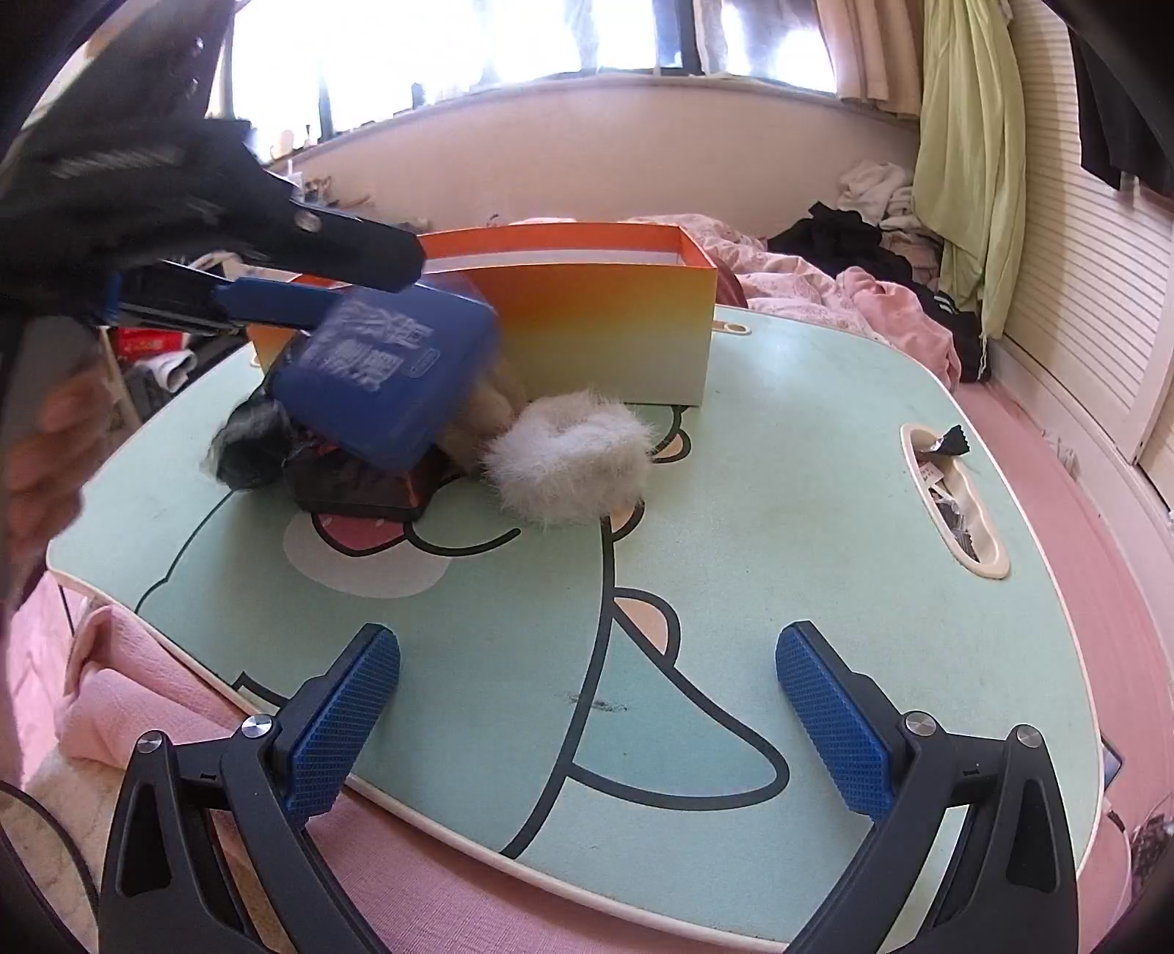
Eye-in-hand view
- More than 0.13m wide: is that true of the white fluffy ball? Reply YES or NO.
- NO
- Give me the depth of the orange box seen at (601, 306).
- ~0.172m
